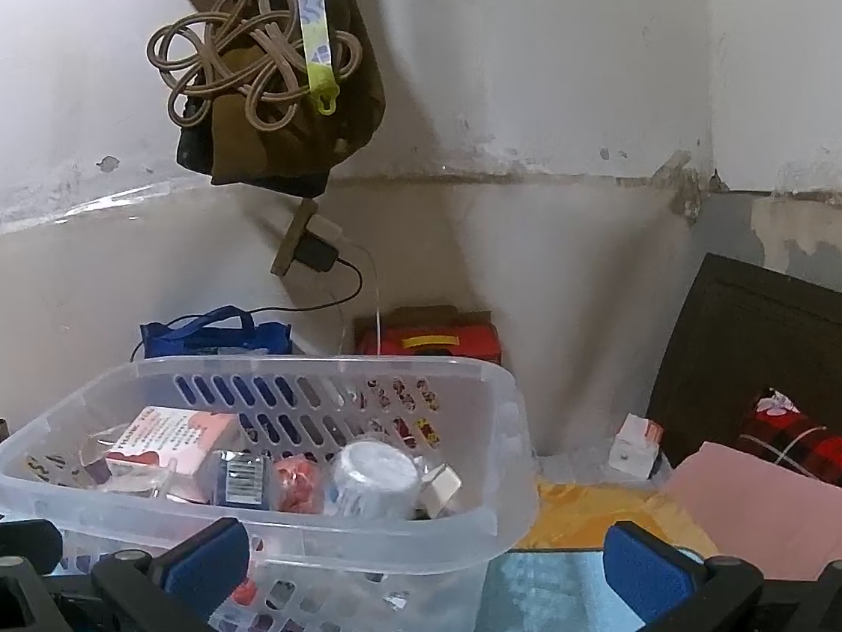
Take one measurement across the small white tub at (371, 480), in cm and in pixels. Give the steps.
True span ≈ 4.2 cm
Opposite edges: (331, 473), (421, 491)
Apparent span = √((421 - 331)² + (491 - 473)²) = 92 px
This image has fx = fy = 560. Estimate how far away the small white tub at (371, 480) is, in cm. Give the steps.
Depth = focal length · true span / apparent span = 560 · 4.2 / 92 = 25.6 cm
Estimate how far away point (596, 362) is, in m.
1.136
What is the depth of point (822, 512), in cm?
57.8
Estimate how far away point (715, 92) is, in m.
0.972
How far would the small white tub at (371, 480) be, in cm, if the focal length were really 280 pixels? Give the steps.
Depth = focal length · true span / apparent span = 280 · 4.2 / 92 = 12.8 cm
